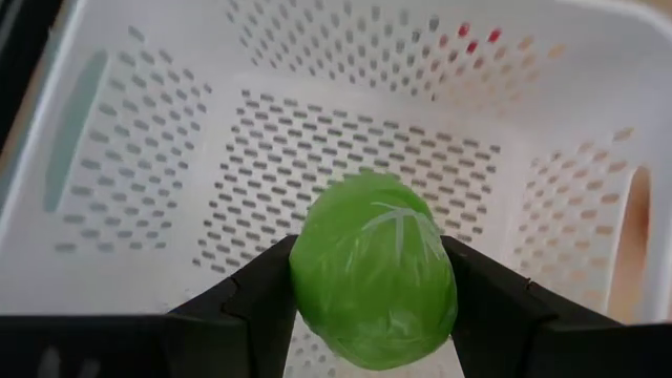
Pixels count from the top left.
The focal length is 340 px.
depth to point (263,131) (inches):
7.5
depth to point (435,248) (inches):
3.1
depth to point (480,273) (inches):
3.0
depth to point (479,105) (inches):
6.6
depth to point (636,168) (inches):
4.2
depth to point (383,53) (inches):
5.8
